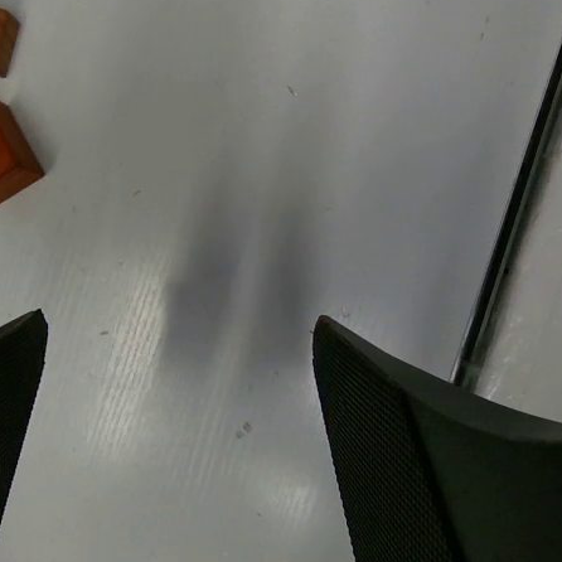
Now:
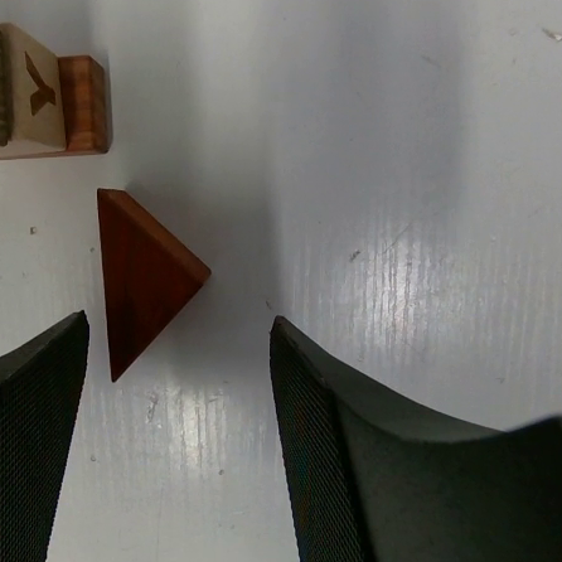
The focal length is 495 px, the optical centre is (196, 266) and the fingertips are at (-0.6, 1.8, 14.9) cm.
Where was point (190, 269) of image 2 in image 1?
[18, 154]
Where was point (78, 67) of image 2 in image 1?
out of view
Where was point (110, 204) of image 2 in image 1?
out of view
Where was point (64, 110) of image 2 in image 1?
out of view
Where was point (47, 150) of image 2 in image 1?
out of view
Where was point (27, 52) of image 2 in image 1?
out of view
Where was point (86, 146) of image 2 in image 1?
out of view
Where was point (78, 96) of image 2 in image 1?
out of view
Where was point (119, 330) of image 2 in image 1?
out of view
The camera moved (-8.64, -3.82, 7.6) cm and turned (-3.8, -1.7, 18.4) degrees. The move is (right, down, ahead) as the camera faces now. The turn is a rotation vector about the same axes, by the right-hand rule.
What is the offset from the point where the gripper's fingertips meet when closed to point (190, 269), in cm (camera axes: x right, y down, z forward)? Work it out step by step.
In image 1: (18, 154)
Lens distortion: small
Without the rotation = (18, 154) rotated by (3.8, 1.7, -18.4) degrees = (1, 181)
Parallax in x = 1 − 190 = -189 px
Pixels from centre = 1 − 196 = -195 px
Depth = (focal length × move right − pixels from centre × move ahead) ÷ parallax = (495 × (-8.64) − (-195) × 7.6) ÷ (-189) = (-4276.8 − (-1482)) ÷ (-189) = -2794.8 ÷ (-189) = 14.8 cm
Right of the camera = (x − centre x) × depth ÷ focal length = (190 − 196) × 14.8 ÷ 495 = -0.2 cm
Down from the camera = (y − centre y) × depth ÷ focal length = (269 − 266) × 14.8 ÷ 495 = 0.1 cm
From the fingertips = (right, down, depth) − fingertips = (-0.2, 0.1, 14.8) − (-0.6, 1.8, 14.9) = (0.4, -1.7, -0.1) cm
Between the fingers? maybe
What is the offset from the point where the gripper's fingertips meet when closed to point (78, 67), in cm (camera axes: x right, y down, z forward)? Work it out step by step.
In image 1: out of view, so can't triangulate
Depth ≈ 15.3 cm
Right of the camera = (x − centre x) × depth ÷ focal length = (78 − 196) × 15.3 ÷ 495 = -3.6 cm
Down from the camera = (y − centre y) × depth ÷ focal length = (67 − 266) × 15.3 ÷ 495 = -6.2 cm
From the fingertips = (right, down, depth) − fingertips = (-3.6, -6.2, 15.3) − (-0.6, 1.8, 14.9) = (-3.0, -8.0, 0.4) cm
Between the fingers? no
